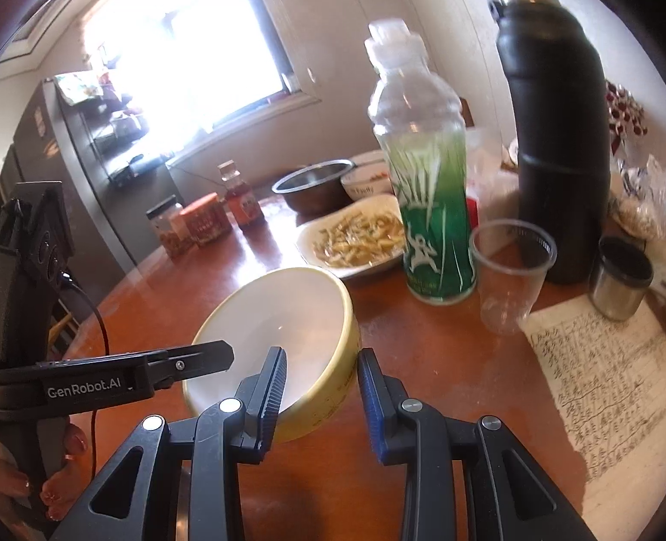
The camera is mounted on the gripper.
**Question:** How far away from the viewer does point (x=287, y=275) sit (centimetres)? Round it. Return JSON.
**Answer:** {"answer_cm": 17}

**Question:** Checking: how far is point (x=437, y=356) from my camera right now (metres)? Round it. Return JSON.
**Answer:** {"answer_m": 0.19}

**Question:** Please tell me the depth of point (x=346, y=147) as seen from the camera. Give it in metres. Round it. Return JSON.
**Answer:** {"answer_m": 1.25}

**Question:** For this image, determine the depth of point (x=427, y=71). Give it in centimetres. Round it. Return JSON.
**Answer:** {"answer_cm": 13}

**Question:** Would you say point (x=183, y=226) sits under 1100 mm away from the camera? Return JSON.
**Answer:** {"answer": true}

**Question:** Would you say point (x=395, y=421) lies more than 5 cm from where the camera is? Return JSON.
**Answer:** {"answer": true}

